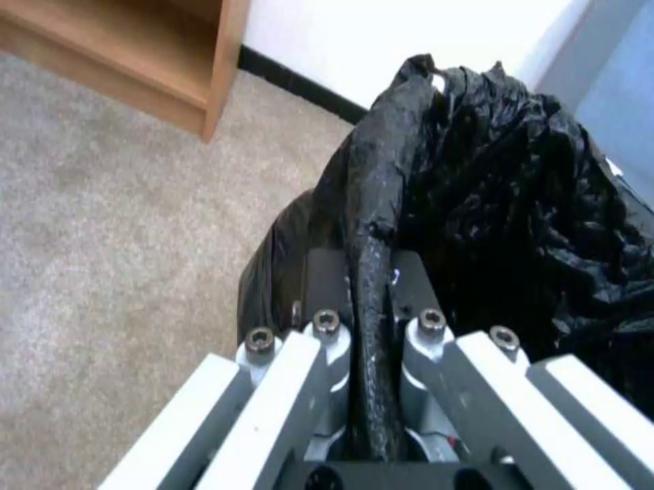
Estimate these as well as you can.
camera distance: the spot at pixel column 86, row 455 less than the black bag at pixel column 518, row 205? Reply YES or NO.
NO
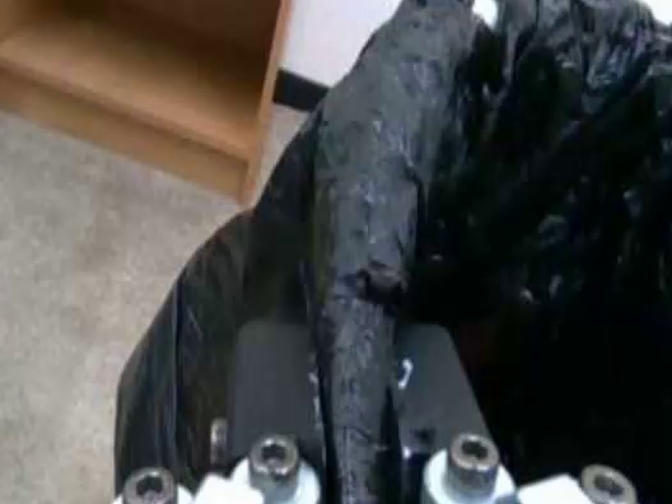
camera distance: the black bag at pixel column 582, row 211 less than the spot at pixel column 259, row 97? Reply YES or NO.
YES
